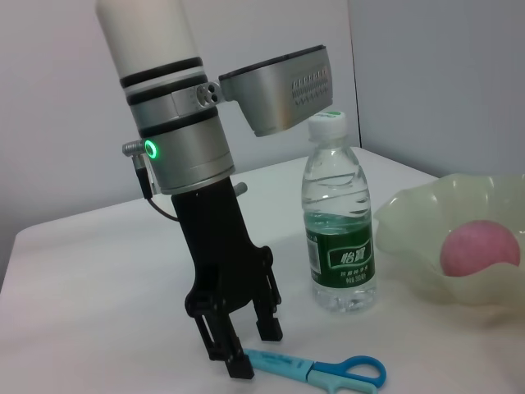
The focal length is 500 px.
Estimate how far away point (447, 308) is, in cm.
44.2
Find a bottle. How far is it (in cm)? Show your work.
Pixel: (336, 196)
Endpoints: (327, 113), (347, 312)
Size in pixels = sqrt((347 - 327)^2 + (312 - 113)^2) = 200 px
Real size ≈ 18.1 cm
Distance = focal length * real size / size in pixels = 500 * 18.1 / 200 = 45.2 cm
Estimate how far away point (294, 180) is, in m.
0.819
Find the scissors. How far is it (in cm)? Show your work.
Pixel: (323, 375)
Endpoints: (260, 370), (385, 376)
Size in pixels = sqrt((385 - 260)^2 + (376 - 370)^2) = 125 px
Real size ≈ 9.7 cm
Distance = focal length * real size / size in pixels = 500 * 9.7 / 125 = 38.8 cm
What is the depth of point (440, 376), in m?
0.367
